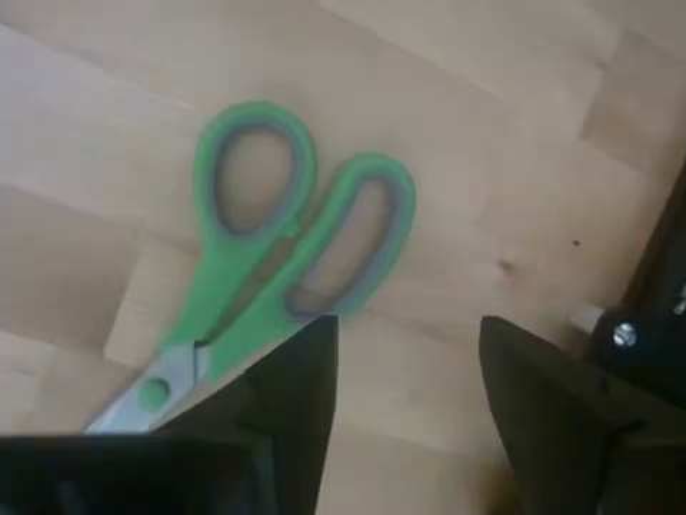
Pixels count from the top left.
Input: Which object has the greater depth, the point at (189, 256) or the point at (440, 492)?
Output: point at (440, 492)
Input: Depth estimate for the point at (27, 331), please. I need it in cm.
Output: 16.8
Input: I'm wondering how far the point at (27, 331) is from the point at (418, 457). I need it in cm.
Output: 15.5
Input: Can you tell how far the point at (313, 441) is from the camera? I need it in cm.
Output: 7.1
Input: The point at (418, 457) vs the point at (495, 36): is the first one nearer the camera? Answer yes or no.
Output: No.
